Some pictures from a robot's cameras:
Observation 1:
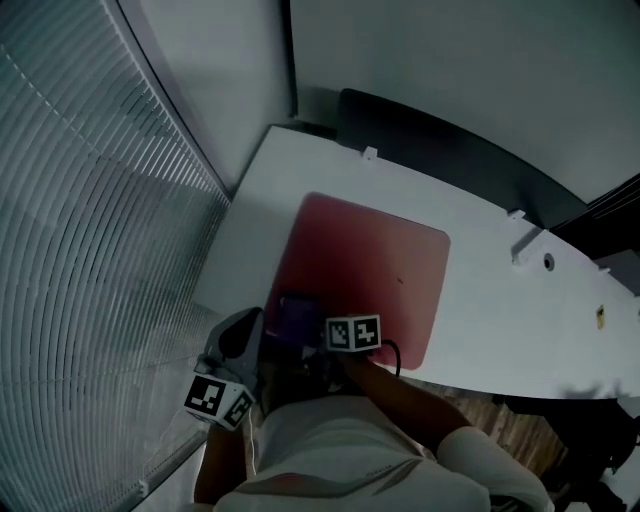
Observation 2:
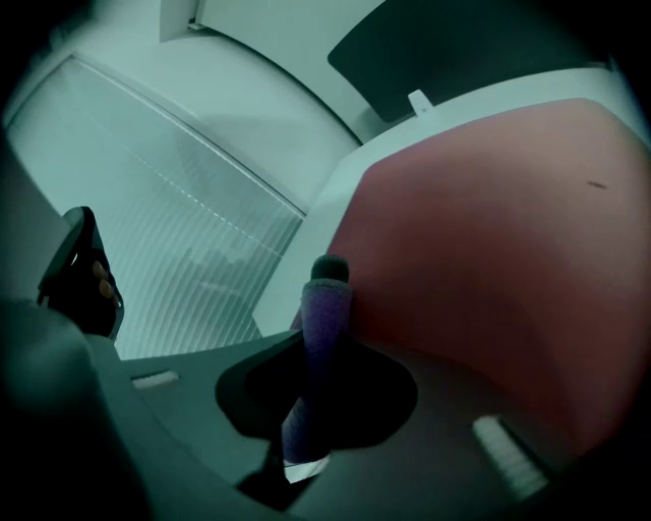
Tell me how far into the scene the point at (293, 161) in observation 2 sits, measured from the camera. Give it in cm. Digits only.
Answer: 45.0
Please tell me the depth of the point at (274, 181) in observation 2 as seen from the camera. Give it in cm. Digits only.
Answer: 42.7
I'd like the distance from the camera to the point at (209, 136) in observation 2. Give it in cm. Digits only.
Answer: 30.8
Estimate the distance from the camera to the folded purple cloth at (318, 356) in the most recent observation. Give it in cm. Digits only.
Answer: 8.8
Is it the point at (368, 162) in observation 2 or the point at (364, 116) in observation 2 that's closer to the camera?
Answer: point at (368, 162) in observation 2
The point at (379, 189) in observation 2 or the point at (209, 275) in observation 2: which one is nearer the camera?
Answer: point at (379, 189) in observation 2
